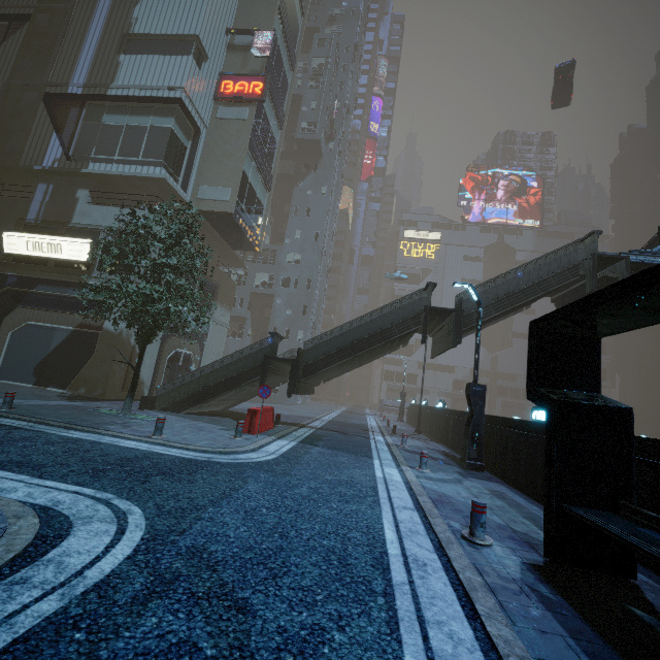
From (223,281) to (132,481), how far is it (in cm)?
2285

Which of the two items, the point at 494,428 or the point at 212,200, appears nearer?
the point at 494,428

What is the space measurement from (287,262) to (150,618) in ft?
123

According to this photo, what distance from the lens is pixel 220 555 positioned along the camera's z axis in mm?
3754

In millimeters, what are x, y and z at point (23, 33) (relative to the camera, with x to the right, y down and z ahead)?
(-19930, -19260, 21438)

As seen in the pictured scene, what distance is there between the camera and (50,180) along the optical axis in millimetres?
19031

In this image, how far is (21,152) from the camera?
19.5m

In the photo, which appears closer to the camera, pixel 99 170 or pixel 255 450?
pixel 255 450

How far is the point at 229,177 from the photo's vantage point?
69.7 ft

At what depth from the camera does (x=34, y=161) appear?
759 inches

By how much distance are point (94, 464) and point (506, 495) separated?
9.60 metres

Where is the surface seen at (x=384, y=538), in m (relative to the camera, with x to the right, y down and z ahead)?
(0.80, 3.07, 4.85)

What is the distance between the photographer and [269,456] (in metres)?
9.17

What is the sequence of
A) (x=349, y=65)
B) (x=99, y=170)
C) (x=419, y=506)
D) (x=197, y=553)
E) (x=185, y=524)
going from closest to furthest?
1. (x=197, y=553)
2. (x=185, y=524)
3. (x=419, y=506)
4. (x=99, y=170)
5. (x=349, y=65)

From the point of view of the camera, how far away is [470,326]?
14.4m

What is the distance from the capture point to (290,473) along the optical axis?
7.66 m

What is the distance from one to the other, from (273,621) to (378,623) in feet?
3.15

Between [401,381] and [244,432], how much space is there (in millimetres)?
69168

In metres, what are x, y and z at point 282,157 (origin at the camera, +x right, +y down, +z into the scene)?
(-6.02, -21.67, 41.41)

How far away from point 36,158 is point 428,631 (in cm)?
2747

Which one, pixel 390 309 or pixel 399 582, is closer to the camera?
pixel 399 582

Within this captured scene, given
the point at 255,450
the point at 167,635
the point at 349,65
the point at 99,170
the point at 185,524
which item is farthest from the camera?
the point at 349,65

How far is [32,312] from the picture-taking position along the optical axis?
17.4 m
